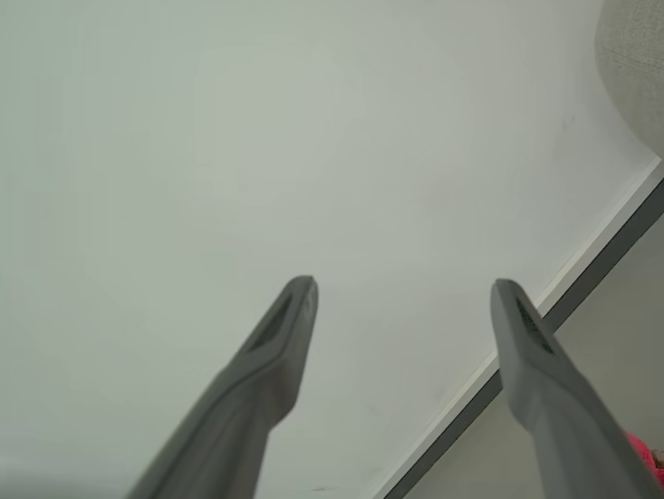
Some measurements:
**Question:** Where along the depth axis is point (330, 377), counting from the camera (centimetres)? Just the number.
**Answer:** 77.1

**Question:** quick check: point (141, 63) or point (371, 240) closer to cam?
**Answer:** point (141, 63)

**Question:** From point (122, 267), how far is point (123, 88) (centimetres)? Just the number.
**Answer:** 25.0

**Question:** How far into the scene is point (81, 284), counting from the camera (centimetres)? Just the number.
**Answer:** 69.2

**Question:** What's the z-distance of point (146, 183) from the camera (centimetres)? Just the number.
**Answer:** 60.5

